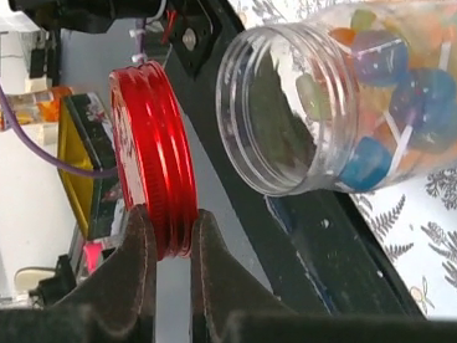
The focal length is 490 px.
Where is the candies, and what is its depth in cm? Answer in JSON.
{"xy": [445, 90], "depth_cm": 16.8}
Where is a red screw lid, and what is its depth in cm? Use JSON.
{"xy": [149, 152], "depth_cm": 12.9}
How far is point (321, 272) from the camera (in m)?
0.36
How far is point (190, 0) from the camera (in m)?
0.45
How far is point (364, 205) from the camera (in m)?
0.31
